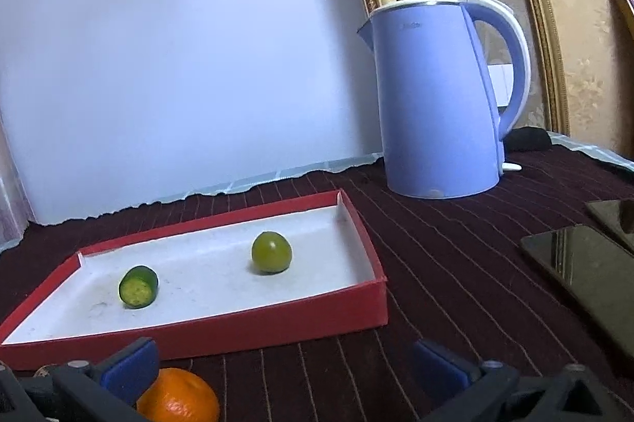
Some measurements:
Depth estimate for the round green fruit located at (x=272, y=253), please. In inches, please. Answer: 12.4 inches
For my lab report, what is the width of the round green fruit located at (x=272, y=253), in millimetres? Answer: 34 millimetres
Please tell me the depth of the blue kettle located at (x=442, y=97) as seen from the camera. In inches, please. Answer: 14.9 inches
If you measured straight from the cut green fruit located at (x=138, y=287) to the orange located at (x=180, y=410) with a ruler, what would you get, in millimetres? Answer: 181 millimetres
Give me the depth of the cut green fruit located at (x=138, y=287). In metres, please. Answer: 0.320 metres
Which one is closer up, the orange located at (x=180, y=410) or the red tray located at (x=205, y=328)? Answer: the orange
